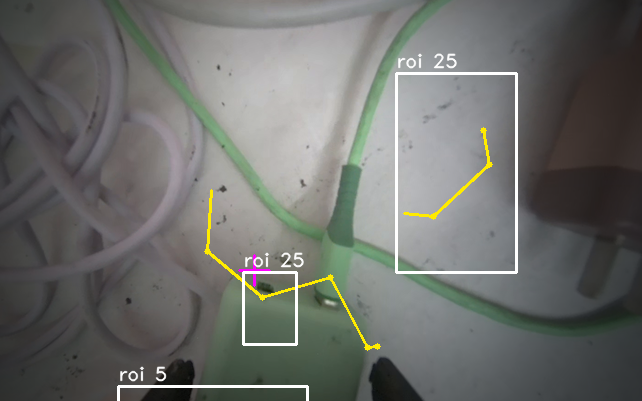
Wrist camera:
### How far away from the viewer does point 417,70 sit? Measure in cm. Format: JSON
{"answer_cm": 10.4}

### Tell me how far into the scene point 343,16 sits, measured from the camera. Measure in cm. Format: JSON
{"answer_cm": 9.7}

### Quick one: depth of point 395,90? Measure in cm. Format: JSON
{"answer_cm": 10.4}

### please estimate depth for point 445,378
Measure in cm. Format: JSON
{"answer_cm": 10.7}

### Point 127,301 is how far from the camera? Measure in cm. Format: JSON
{"answer_cm": 10.4}

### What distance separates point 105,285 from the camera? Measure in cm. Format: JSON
{"answer_cm": 10.3}

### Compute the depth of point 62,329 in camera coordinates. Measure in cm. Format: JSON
{"answer_cm": 10.3}

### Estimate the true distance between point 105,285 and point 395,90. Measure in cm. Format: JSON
{"answer_cm": 11.8}

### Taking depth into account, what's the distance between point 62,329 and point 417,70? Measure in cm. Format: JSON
{"answer_cm": 15.0}

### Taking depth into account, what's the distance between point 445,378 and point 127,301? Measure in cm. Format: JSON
{"answer_cm": 11.2}

